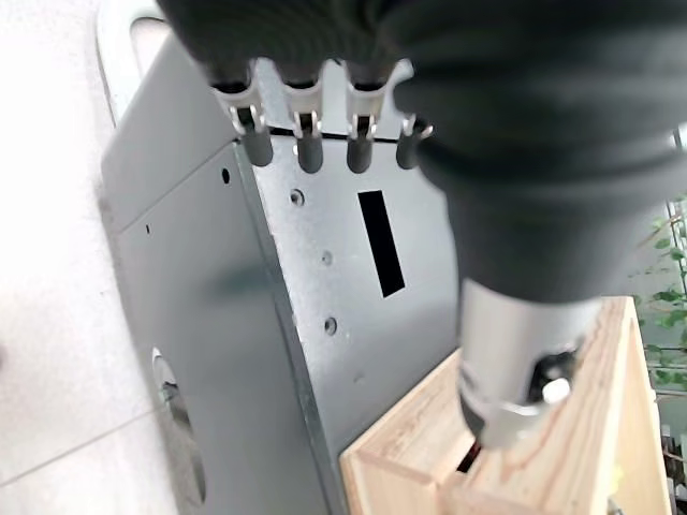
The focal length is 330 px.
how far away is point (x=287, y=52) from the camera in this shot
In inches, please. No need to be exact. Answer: 3 in.
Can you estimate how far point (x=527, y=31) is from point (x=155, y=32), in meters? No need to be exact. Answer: 0.73 m.
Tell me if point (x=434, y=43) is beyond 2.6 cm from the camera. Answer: Yes.
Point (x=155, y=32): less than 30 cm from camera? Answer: No.
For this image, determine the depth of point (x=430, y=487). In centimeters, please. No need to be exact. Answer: 16 cm.
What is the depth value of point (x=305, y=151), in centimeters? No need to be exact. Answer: 16 cm.
